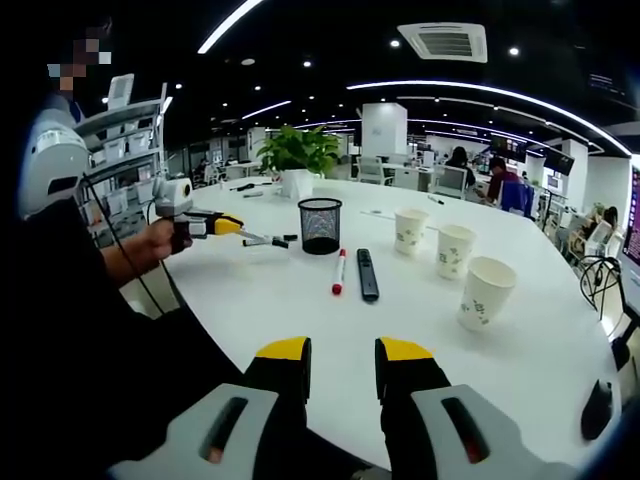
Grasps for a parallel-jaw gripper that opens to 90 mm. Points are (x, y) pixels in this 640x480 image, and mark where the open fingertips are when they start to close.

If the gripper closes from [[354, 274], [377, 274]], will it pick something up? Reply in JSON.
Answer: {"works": true}

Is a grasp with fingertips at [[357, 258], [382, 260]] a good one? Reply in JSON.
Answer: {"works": false, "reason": "off_balance"}

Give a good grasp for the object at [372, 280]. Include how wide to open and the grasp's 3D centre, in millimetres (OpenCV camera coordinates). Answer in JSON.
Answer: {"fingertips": [[353, 273], [379, 273]], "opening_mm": 45, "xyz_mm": [54, 50, 354]}

